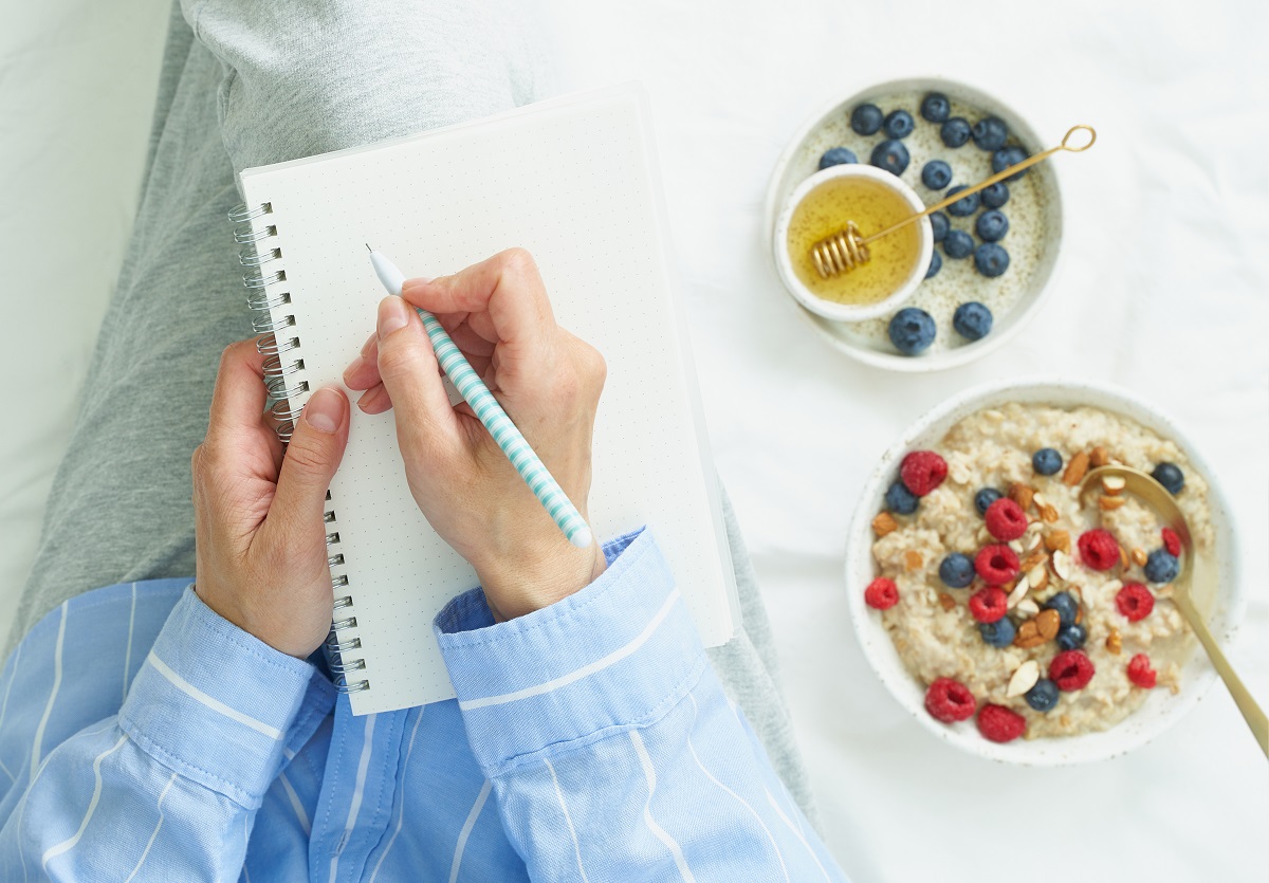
* **the white ceramic dish at pixel column 1040, row 748 depth estimate:** 61cm.
* **less depth (the pen at pixel column 493, row 415 vs pixel column 1060, row 700):** The pen at pixel column 493, row 415.
* **distance camera to the notebook at pixel column 591, row 293:** 50cm.
* **pixel column 971, row 287 depth from viewpoint:** 66cm.
* **spatial distance the pen at pixel column 493, row 415 to the bowl of oatmeal at pixel column 1036, row 573:** 30cm.
* **farthest of the shirt cuff at pixel column 572, row 660 and the bowl of oatmeal at pixel column 1036, row 573:** The bowl of oatmeal.
* **farther one between pixel column 1086, row 207 and pixel column 405, row 586:** Pixel column 1086, row 207.
